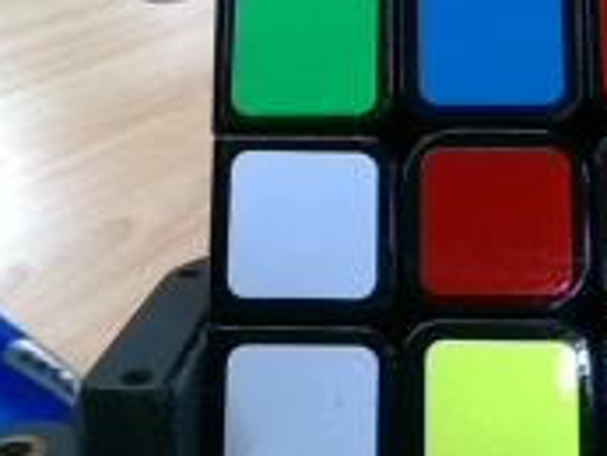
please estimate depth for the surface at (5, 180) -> 32.0 cm
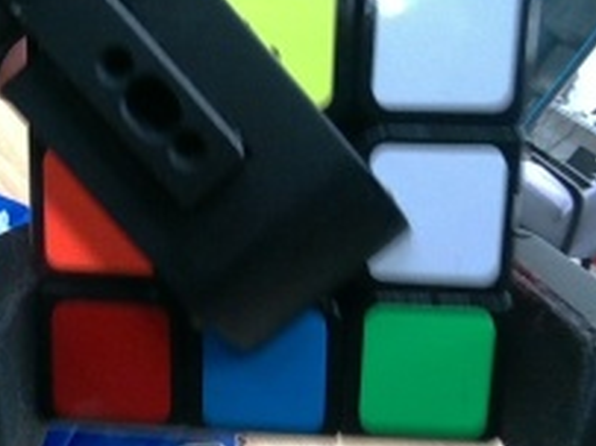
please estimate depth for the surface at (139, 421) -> 9.2 cm
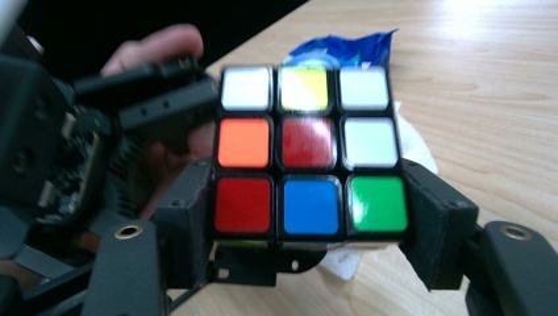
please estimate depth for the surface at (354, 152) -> 7.9 cm
